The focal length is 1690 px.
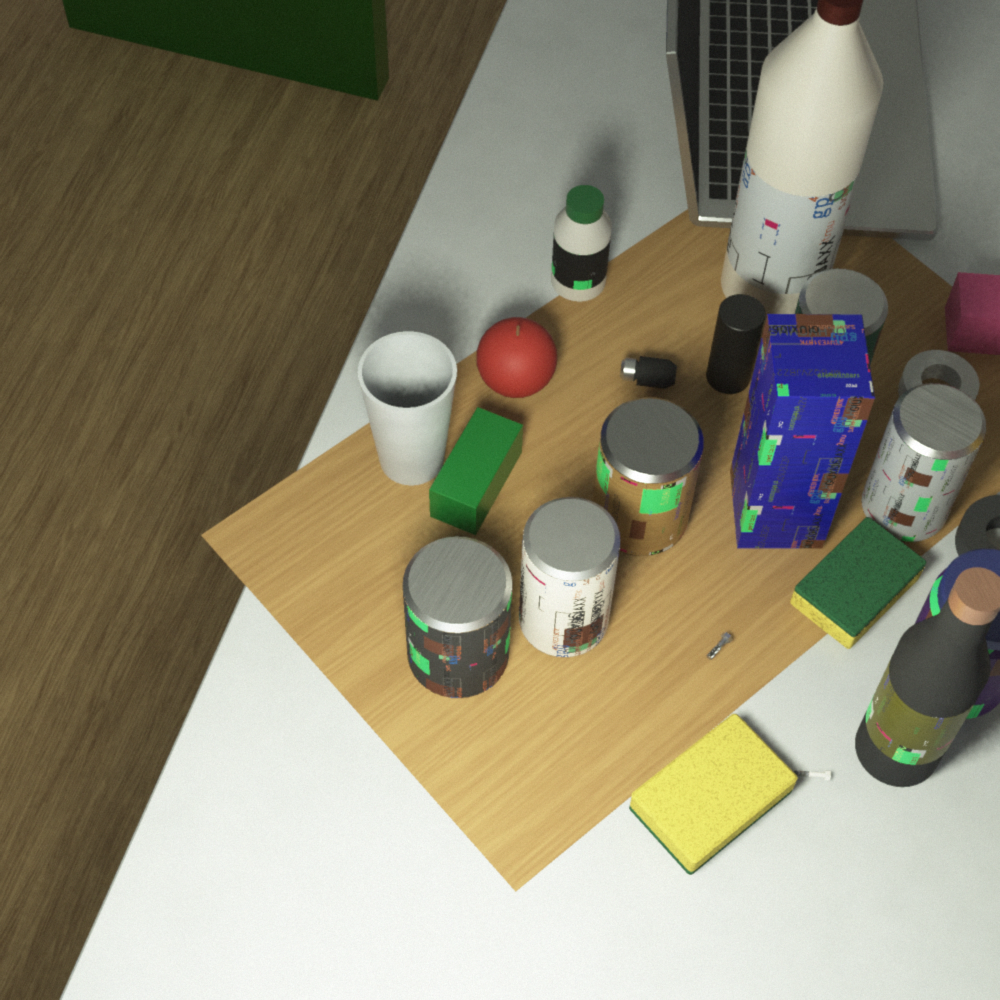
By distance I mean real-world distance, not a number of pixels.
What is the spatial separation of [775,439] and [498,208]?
1.361 ft

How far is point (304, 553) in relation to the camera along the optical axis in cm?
127.3

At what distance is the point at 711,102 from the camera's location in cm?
151.2

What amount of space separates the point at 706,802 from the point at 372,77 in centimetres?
179.6

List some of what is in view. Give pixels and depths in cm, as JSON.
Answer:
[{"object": "plug", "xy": [649, 371], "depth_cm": 134.2}, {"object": "can", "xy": [457, 616], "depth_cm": 112.2}]

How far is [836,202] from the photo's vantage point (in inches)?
50.37

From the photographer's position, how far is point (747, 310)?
51.04 inches

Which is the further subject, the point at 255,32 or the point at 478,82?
the point at 255,32

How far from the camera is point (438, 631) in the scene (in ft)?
3.69

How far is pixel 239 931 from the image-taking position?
44.07 inches

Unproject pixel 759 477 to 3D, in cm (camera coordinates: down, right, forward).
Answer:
(-1.6, 18.4, 119.6)

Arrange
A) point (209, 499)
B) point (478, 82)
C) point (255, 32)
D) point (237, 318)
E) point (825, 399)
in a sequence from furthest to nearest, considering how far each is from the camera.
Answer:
point (255, 32)
point (237, 318)
point (209, 499)
point (478, 82)
point (825, 399)

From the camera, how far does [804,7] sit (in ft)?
5.18

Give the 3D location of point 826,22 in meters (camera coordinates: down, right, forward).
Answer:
(-0.329, 0.225, 1.163)

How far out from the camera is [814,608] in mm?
1234

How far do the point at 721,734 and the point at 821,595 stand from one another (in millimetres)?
137

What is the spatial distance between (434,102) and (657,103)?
1.25 m

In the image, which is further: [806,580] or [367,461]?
[367,461]
